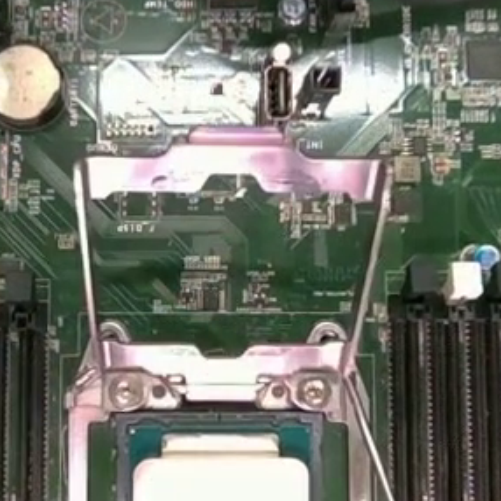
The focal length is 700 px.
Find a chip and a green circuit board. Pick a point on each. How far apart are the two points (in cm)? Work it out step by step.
Chip: pixel (486, 53), depth ≈ 18.4 cm
Green circuit board: pixel (454, 95), depth ≈ 18.4 cm
Gap across the image ≈ 1.4 cm
Depth gap = 18.4 - 18.4 = 0.0 cm
Total distance = √(gap across the image² + depth gap²) = √(1.4² + 0.0²) = 1.4 cm
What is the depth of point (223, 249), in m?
0.180
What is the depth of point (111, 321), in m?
0.179
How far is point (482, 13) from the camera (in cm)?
18.6
